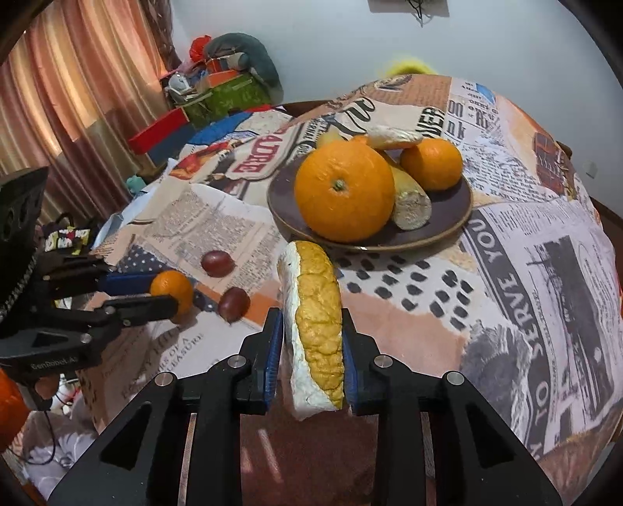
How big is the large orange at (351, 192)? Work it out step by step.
Physical span ≈ 6.2 cm
Endpoints: (294, 192), (394, 192)
Span in the image = 394 − 294 = 100 px
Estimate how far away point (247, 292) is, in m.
0.177
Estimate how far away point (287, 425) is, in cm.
10.5
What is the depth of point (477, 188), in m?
0.191
